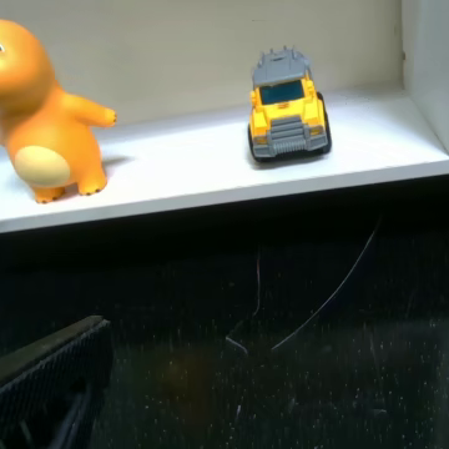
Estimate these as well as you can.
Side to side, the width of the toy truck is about 2.2 inches.
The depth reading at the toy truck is 11.5 inches.
